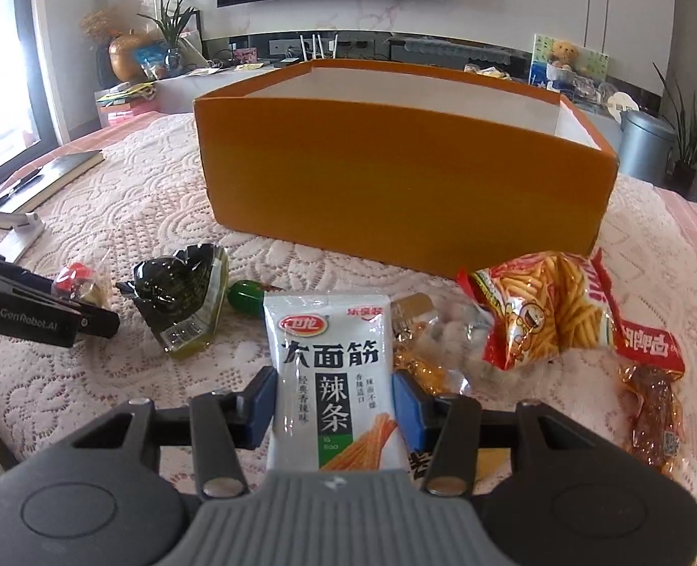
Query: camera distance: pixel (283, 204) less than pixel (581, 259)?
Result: no
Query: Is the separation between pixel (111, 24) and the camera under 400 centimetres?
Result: yes
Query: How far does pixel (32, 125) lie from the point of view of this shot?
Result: 182 centimetres
